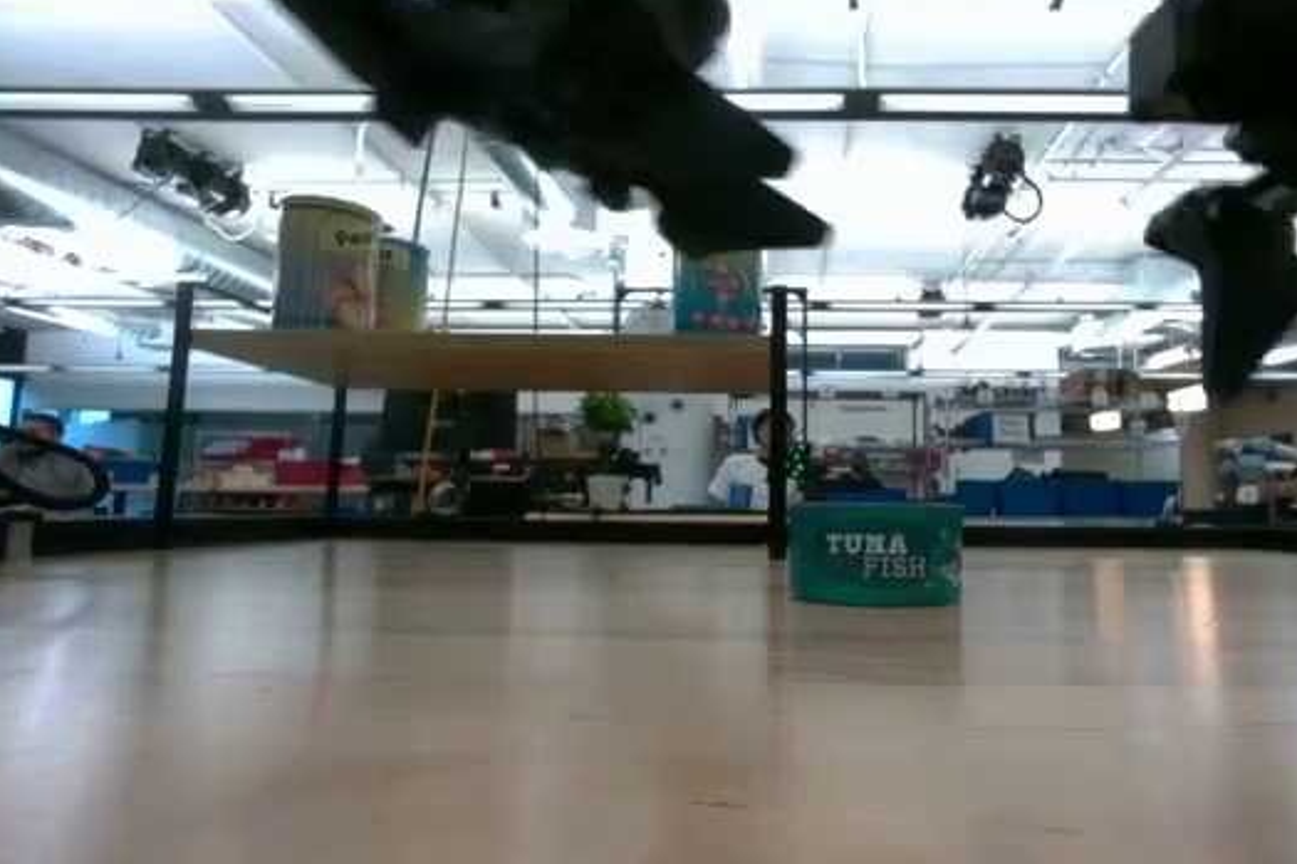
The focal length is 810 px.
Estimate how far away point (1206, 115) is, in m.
0.307
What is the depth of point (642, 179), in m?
0.371
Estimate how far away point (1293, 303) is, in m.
0.318
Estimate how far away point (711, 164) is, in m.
0.297
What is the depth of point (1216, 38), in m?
0.267
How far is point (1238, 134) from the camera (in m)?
0.312
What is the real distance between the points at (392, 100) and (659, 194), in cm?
12.9
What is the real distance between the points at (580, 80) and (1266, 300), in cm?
27.3
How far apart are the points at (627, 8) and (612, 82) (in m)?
0.025
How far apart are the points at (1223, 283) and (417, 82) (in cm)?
36.0
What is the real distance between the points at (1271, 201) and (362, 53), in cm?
40.7
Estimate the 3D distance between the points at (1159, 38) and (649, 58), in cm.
18.2
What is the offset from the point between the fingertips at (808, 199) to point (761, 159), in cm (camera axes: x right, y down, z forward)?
-1.9, -0.4, -3.7
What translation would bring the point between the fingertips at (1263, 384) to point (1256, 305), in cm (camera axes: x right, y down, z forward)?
1.9, -3.2, 3.6
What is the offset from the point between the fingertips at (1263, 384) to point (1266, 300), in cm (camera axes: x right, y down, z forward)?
2.4, -3.5, 3.7
